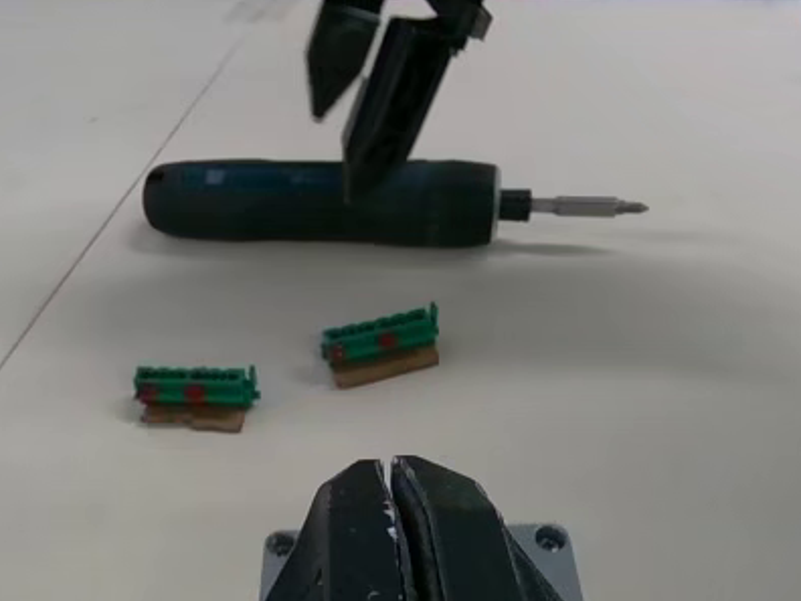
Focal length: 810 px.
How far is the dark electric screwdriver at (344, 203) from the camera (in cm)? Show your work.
True size ~ 21.6 cm
Opposite edges: (144, 203), (638, 203)
Size in pixels = 638 - 144 = 494 px
Depth = focal length * true size / size in pixels = 810 * 21.6 / 494 = 35.4 cm
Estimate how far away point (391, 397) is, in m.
0.290
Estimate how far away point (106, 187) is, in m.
0.420
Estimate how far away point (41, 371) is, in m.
0.323
